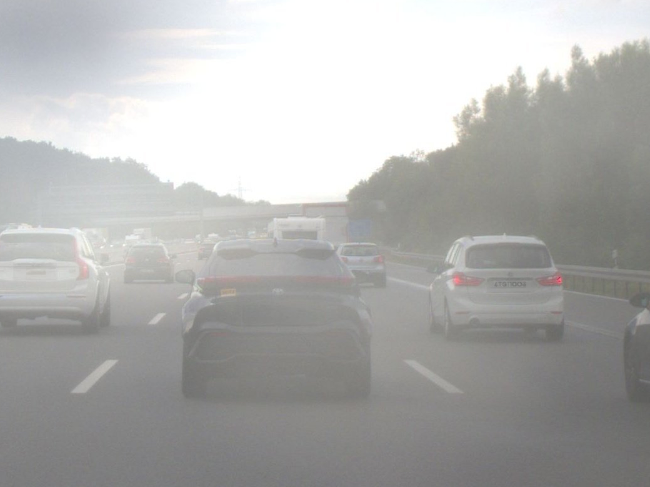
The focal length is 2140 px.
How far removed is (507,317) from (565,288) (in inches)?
36.8

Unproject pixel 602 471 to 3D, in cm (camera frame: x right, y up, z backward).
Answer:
(178, -146, -1389)

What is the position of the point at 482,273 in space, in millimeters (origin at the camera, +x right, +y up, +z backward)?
(2298, -428, -31342)

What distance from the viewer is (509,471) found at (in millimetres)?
13789

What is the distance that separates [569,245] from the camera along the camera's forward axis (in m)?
31.4

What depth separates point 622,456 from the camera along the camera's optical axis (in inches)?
632

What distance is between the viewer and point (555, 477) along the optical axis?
13482mm

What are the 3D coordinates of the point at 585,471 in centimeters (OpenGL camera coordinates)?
(168, -146, -1391)

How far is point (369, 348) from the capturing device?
18.8 metres

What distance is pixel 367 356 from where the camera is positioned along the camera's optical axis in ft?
61.7

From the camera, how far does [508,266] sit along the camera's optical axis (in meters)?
31.3

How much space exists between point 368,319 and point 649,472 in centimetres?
522

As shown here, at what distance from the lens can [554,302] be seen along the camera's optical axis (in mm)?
31231

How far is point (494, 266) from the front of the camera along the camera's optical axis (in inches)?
1232
